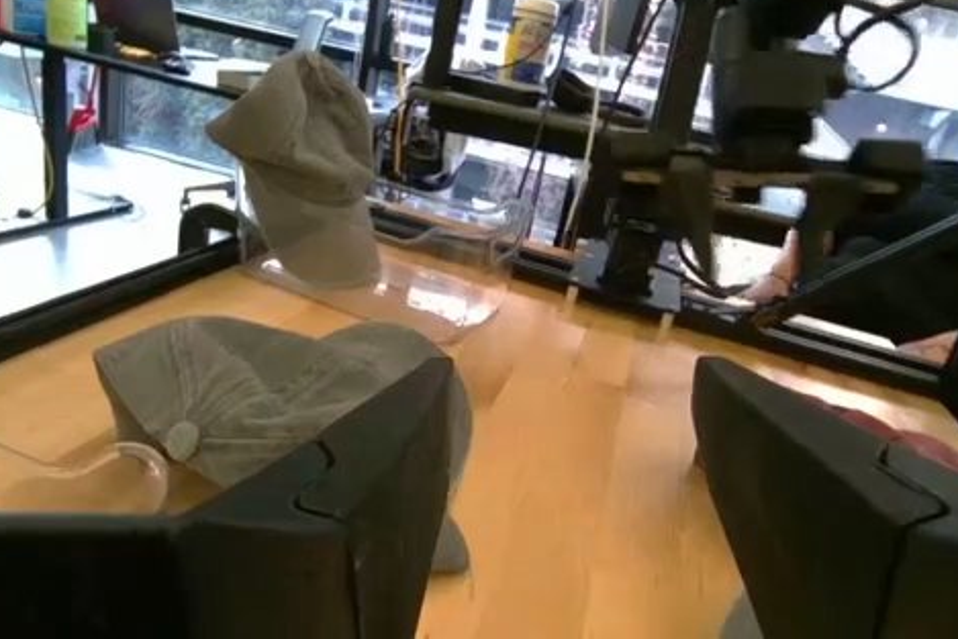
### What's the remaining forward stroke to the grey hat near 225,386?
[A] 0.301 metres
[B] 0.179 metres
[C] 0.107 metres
B

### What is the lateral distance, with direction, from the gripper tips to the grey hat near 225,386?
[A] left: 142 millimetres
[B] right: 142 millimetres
A

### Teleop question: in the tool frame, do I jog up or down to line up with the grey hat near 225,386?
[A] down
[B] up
A

